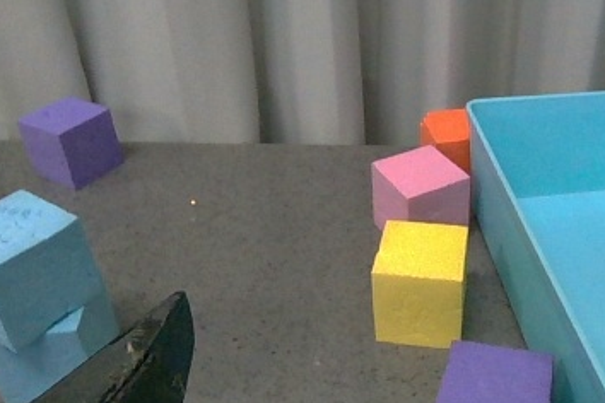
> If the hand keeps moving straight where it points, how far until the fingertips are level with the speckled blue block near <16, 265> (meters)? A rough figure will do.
Approximately 0.21 m.
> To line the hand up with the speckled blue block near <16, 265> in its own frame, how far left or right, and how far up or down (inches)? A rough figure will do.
Left by 9 in, then down by 7 in.
